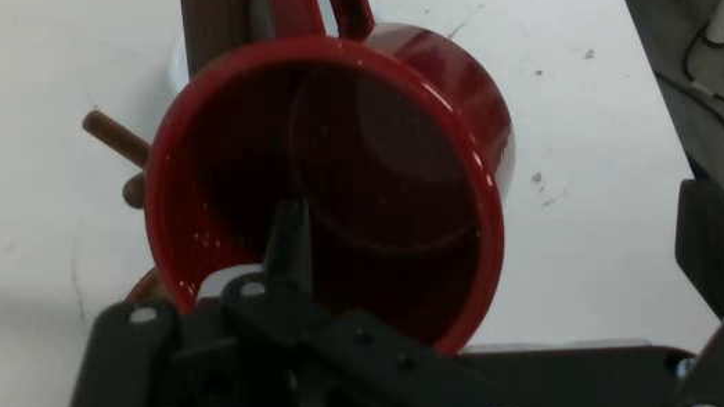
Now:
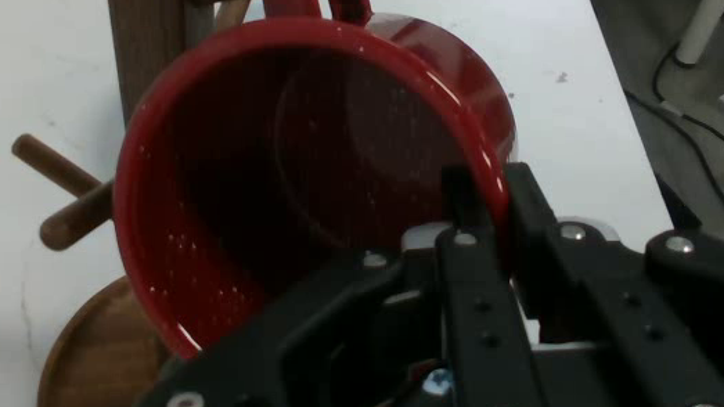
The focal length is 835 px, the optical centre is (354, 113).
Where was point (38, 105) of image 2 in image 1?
[87, 91]
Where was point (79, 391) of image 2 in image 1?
hidden
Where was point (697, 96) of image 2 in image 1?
out of view
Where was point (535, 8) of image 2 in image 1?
out of view
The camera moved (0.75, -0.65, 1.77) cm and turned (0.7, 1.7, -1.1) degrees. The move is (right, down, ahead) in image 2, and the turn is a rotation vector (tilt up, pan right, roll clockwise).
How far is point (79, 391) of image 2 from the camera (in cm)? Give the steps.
Same point in image 1: hidden, so can't triangulate
Depth ≈ 39.3 cm
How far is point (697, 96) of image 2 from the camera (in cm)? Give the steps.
Same point in image 1: out of view, so can't triangulate
Depth ≈ 151.1 cm
